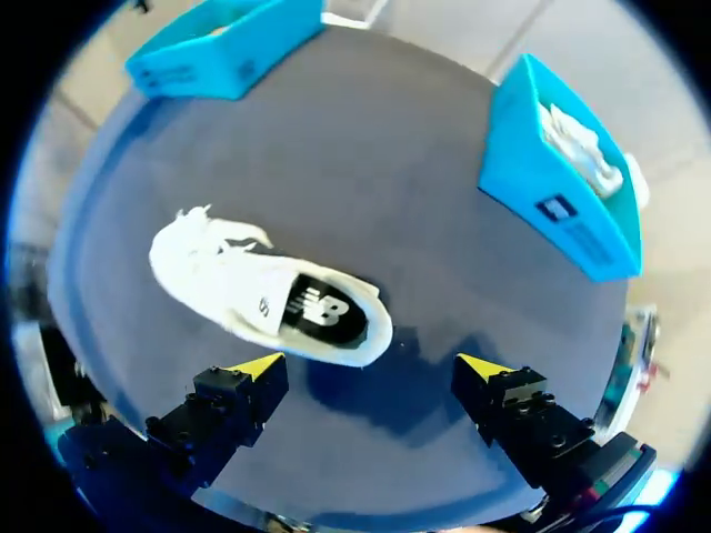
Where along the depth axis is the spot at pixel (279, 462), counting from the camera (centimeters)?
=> 23.3 cm.
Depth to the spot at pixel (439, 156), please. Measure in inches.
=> 11.8 in.
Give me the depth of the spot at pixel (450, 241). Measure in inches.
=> 11.4 in.
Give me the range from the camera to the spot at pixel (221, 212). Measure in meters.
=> 0.249 m.
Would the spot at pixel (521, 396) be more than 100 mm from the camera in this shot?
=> No.
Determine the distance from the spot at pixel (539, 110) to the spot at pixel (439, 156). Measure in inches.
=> 6.5 in.
